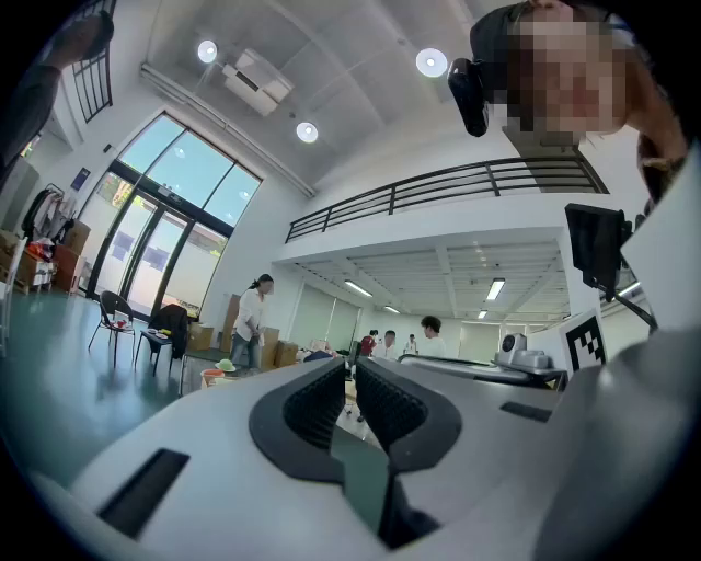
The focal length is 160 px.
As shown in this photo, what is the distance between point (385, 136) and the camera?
3380 mm

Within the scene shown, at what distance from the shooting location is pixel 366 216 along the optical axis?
2.787m

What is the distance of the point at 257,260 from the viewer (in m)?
3.685

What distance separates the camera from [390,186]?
100.20 inches

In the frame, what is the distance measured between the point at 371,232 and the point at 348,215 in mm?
1103

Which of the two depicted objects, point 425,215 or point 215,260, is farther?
point 215,260

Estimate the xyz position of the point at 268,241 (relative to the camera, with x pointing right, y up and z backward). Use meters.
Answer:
(-2.038, 0.886, -3.906)

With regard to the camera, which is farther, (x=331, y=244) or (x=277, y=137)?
(x=277, y=137)

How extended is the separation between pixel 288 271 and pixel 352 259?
201.0 centimetres

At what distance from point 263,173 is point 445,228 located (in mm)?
4425

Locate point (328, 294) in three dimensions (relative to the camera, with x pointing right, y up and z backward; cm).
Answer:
(-71.5, -60.3, -552.2)

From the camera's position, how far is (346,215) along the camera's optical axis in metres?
3.126

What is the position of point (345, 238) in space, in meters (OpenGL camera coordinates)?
(-0.057, 0.603, -2.562)

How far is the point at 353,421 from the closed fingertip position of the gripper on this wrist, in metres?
2.793

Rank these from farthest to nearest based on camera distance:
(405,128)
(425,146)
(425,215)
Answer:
(405,128) > (425,146) > (425,215)

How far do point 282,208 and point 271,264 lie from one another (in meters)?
1.589

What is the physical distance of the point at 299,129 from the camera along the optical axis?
2.761 meters

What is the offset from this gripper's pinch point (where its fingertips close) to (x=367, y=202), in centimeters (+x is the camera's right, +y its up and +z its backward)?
(33.1, 143.1, -278.3)

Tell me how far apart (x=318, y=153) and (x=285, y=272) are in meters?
3.636

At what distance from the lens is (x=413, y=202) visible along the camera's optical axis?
2.256 m

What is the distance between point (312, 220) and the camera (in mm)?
3745

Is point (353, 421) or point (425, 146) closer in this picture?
point (353, 421)

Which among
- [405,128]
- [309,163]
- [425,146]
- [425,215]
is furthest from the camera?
[309,163]

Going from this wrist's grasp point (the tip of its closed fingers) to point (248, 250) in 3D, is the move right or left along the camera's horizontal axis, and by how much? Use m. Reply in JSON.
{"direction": "left", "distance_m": 2.373}

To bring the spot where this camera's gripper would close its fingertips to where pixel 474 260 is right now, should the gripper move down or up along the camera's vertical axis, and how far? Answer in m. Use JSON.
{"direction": "up", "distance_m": 0.304}

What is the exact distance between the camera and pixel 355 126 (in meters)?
3.285

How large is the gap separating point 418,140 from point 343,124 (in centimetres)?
195.5
